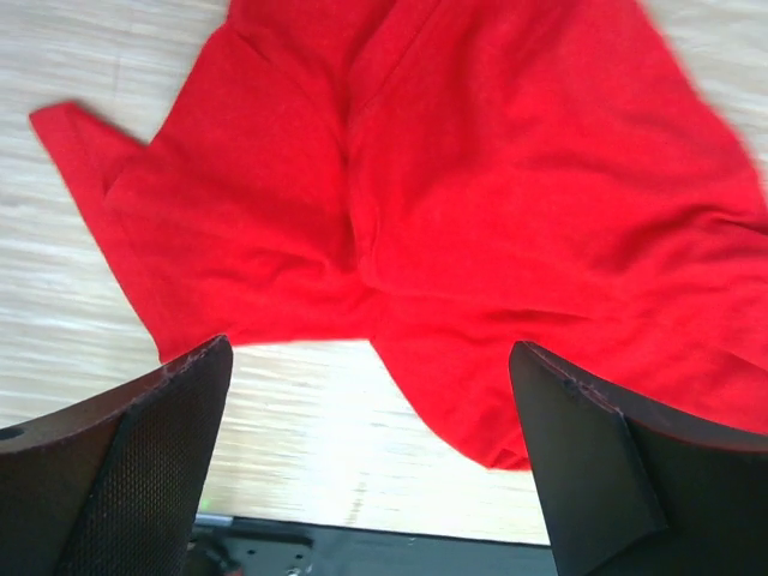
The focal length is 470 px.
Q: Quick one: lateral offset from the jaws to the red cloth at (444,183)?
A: right by 0.040 m
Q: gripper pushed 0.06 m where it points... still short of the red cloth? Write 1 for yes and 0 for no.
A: 1
